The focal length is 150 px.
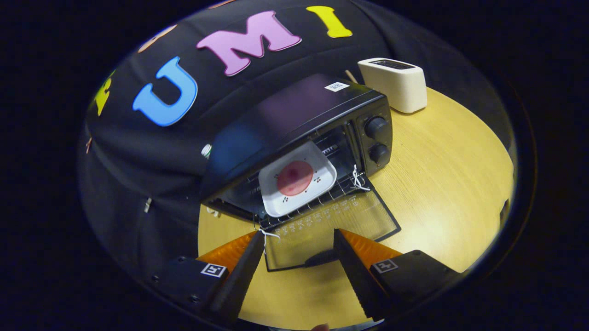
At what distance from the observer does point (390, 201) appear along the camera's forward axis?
25.2cm

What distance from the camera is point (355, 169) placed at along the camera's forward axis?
0.832 ft

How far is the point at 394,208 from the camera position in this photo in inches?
9.53

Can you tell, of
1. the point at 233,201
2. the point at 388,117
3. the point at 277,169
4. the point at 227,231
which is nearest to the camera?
the point at 388,117

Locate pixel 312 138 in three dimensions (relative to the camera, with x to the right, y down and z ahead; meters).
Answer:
(0.017, -0.046, 0.178)

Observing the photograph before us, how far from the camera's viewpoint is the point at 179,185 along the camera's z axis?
642 mm

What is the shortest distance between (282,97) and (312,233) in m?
0.334

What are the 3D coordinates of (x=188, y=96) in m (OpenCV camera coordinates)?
(-0.471, -0.371, 0.435)

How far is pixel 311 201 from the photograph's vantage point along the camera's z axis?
0.253 m

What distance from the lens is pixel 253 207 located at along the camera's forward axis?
324 millimetres

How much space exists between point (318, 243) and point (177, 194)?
78.6cm

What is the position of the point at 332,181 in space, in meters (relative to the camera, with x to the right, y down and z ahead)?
(0.057, 0.019, 0.243)

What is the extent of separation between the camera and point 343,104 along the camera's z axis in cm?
17.3

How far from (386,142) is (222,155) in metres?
0.291

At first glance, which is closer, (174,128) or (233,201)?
(233,201)

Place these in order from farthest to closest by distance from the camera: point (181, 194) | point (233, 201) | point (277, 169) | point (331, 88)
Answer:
1. point (181, 194)
2. point (277, 169)
3. point (233, 201)
4. point (331, 88)

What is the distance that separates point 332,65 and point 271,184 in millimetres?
664

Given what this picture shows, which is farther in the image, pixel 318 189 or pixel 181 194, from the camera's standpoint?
pixel 181 194

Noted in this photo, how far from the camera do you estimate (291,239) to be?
12.06 inches

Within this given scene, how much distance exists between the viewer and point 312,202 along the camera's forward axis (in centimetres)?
25.8

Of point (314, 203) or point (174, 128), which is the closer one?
point (314, 203)

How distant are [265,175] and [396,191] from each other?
0.927 ft

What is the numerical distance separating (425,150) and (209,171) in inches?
18.45
